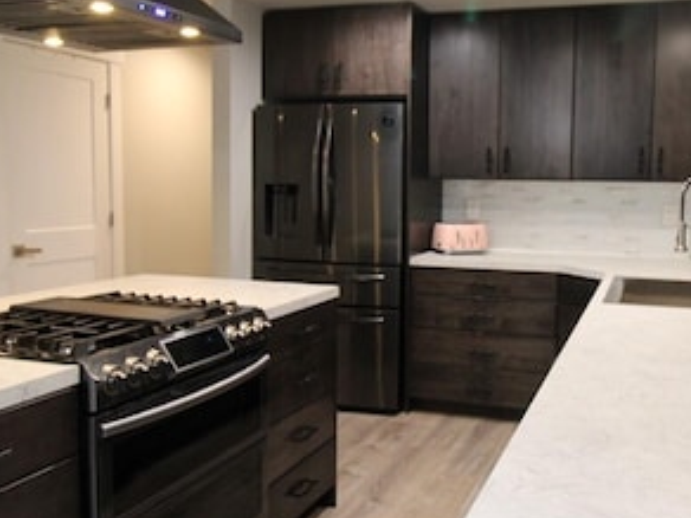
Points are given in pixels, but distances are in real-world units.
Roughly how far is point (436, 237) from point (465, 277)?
481mm

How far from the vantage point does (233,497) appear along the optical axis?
219cm

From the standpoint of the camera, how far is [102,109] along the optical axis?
4.66 m

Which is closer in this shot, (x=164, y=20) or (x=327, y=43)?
(x=164, y=20)

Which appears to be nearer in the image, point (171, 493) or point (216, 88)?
point (171, 493)

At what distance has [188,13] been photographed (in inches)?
81.5

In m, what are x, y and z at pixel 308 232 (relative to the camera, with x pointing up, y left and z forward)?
(0.15, 0.19, 4.19)

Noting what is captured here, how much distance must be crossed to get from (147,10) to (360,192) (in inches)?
87.5

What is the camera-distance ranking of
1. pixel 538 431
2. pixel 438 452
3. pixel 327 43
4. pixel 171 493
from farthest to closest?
pixel 327 43 → pixel 438 452 → pixel 171 493 → pixel 538 431

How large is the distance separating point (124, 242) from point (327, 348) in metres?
2.56

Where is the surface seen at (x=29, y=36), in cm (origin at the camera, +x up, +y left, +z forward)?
(72, 100, 245)

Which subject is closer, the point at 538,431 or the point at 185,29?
the point at 538,431

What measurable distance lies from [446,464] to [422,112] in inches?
81.1

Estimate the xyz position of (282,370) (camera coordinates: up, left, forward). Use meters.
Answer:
(-0.39, 0.21, 2.53)

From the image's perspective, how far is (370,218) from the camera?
407cm

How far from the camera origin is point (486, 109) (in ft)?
13.6

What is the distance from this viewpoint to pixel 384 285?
161 inches

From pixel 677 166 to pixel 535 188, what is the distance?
2.94 feet

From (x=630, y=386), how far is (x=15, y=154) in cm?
370

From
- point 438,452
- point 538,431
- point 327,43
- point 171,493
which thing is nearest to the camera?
point 538,431

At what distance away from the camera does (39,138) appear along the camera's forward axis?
4.27 meters

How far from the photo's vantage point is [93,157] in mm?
4607

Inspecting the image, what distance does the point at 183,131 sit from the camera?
212 inches
